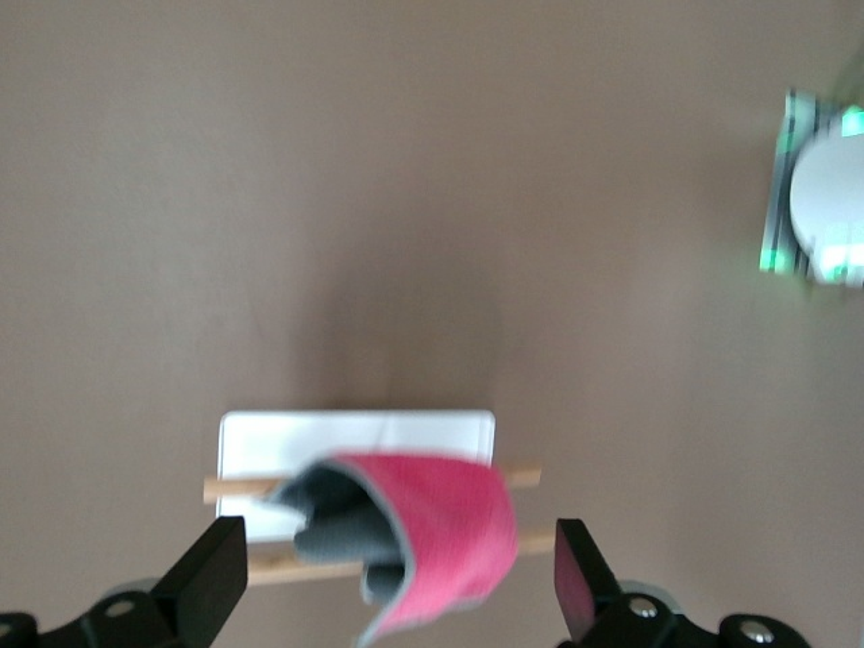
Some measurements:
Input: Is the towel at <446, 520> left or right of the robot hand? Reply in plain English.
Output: Right, I think.
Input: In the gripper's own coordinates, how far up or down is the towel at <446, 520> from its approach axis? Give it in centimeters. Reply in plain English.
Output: Go 5.0cm down.
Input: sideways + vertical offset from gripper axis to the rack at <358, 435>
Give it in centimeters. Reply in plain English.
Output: Move 5.6cm left and 5.2cm down.
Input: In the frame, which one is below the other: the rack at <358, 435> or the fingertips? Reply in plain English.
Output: In the frame, the fingertips are below the rack at <358, 435>.
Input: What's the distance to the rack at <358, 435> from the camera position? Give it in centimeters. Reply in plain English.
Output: It's 44.5cm away.
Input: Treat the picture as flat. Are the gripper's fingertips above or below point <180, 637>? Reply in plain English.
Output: The gripper's fingertips appear above point <180, 637> in the picture.
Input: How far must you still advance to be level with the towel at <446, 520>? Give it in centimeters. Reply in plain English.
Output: 11.1cm forward.
